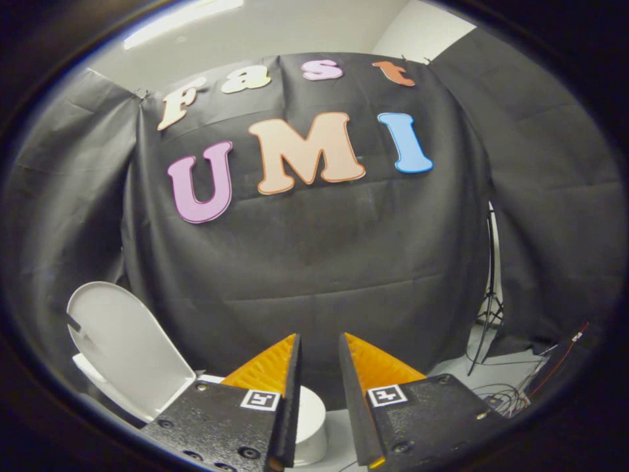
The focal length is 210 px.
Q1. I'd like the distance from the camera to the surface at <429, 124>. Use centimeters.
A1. about 61.3cm

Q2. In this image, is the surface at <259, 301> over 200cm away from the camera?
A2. no

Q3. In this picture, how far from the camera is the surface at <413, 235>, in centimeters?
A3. about 62.1cm

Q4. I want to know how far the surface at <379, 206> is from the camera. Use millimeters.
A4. about 628mm

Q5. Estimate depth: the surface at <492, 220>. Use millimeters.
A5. about 678mm

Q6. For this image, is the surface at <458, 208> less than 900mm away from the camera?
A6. yes

